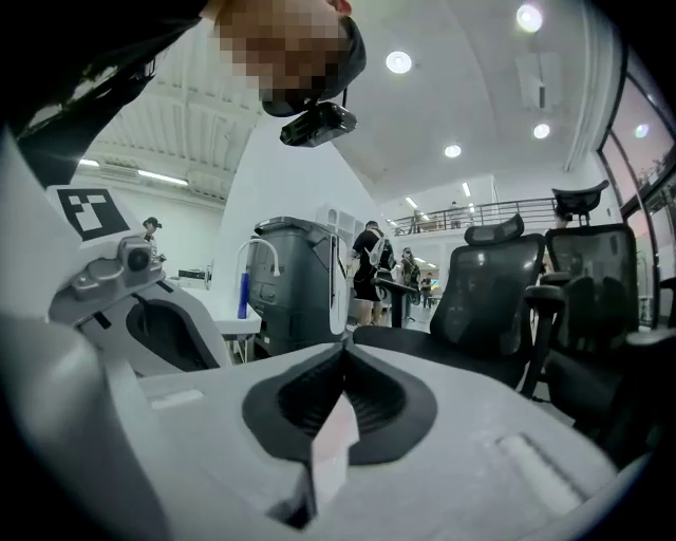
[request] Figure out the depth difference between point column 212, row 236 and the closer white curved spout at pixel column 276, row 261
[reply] 2.79m
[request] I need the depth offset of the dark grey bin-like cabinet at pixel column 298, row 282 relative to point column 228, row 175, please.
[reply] -1.71m
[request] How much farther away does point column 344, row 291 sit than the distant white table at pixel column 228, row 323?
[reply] 0.84m
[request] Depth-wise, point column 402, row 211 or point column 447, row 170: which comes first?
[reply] point column 447, row 170
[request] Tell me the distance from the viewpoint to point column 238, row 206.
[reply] 1.14m
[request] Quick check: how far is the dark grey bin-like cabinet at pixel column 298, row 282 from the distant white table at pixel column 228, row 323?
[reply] 0.51m
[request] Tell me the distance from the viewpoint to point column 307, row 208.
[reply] 2.50m
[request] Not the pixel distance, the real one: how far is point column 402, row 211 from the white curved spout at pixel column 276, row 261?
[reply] 8.85m
